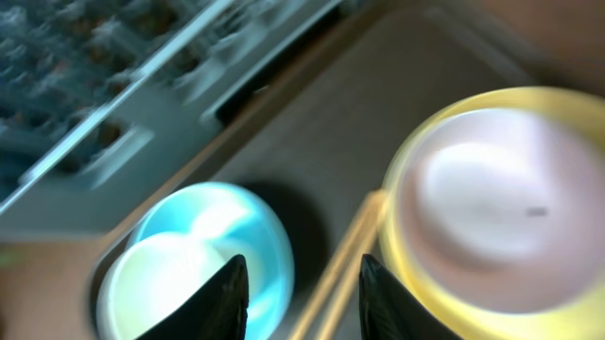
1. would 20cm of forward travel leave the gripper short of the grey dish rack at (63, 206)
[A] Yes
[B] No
B
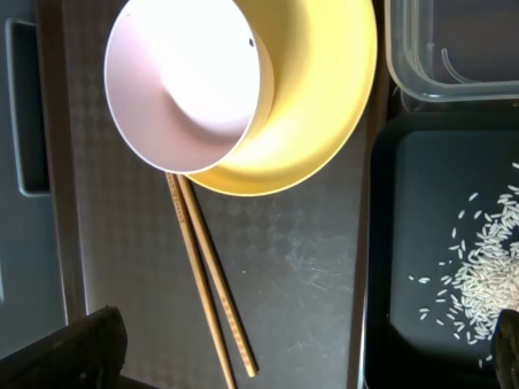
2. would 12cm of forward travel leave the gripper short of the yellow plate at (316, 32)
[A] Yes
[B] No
A
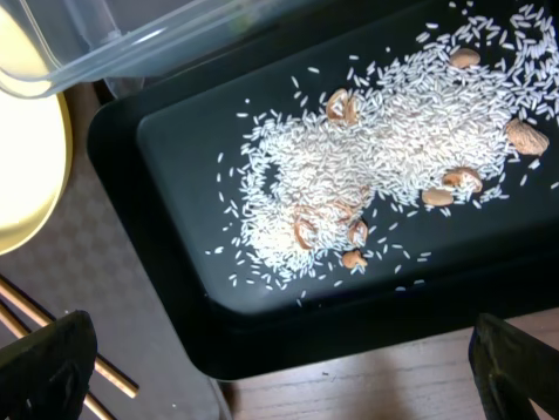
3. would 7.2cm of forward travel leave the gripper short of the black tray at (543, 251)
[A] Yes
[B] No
A
